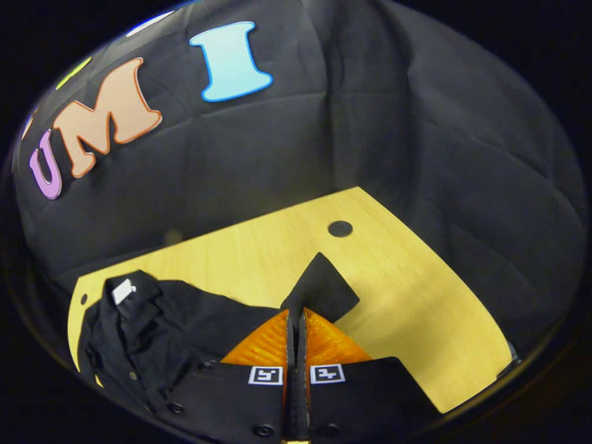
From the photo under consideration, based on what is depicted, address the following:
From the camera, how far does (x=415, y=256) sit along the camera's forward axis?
0.329m

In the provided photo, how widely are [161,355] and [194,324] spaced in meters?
0.094

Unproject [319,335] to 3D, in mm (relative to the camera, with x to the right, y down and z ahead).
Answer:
(14, 71, 97)

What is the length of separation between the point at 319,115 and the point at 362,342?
505mm

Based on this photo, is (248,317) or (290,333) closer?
(290,333)

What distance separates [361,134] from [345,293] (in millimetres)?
458

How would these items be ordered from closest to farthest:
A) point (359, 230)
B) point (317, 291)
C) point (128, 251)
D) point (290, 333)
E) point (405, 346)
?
point (290, 333)
point (317, 291)
point (405, 346)
point (359, 230)
point (128, 251)

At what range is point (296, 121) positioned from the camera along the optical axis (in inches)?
16.22

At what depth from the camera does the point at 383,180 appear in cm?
56.9

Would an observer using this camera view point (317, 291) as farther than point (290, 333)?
Yes

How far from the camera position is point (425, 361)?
16.9 centimetres

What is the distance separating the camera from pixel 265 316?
0.269 m

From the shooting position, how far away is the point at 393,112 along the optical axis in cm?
44.3

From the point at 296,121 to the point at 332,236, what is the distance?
0.301 metres

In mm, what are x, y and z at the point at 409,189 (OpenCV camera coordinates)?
(394, -139, 621)

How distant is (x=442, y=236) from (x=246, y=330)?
0.672m

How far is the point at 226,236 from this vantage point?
45.1cm

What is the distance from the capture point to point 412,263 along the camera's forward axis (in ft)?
1.042

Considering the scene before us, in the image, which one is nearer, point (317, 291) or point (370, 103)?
point (317, 291)

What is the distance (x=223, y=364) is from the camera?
0.195 ft

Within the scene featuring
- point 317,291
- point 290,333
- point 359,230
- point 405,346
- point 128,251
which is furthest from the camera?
point 128,251

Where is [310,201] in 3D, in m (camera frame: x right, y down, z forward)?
(0.037, -0.059, 0.516)

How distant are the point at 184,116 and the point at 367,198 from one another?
503 millimetres
